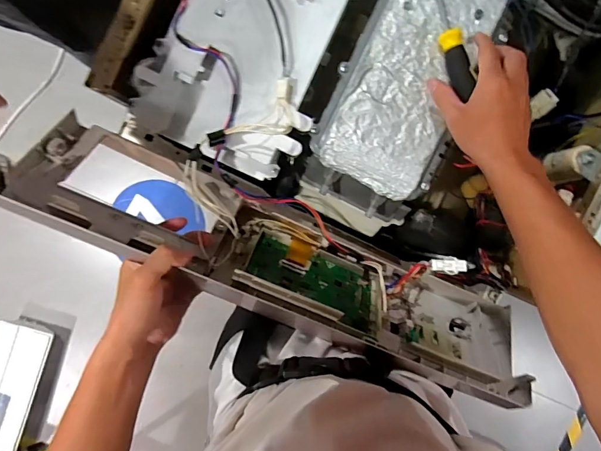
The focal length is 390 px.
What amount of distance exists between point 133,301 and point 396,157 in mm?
308

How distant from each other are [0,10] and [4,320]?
1.01 m

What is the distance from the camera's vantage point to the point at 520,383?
0.42 meters

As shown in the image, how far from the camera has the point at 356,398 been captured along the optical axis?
0.31 meters

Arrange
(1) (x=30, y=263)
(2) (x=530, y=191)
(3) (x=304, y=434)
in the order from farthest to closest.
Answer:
(1) (x=30, y=263) → (2) (x=530, y=191) → (3) (x=304, y=434)

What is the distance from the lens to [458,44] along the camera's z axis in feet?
1.35

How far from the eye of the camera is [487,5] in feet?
1.38

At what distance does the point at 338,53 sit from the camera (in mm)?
493

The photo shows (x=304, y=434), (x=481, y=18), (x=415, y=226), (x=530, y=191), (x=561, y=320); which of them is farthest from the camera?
(x=415, y=226)

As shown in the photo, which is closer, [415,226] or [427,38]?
[427,38]

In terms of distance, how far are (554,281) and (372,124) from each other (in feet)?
0.81

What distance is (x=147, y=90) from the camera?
450 mm

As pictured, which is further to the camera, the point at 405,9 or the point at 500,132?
the point at 405,9

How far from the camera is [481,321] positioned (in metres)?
0.52

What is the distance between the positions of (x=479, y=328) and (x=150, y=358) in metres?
0.41

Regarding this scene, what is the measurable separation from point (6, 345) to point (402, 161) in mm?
1288

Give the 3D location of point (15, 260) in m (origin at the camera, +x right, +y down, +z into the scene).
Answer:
(-0.786, 0.097, 1.154)

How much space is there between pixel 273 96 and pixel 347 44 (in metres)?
0.13

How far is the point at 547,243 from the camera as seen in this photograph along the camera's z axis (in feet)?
0.96

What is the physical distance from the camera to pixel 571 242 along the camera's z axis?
0.935ft

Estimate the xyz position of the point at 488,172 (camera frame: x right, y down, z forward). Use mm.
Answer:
(174, -49, 348)

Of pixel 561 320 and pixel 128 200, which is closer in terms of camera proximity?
pixel 561 320

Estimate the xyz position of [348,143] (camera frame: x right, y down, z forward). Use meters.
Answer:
(0.057, -0.094, 0.443)
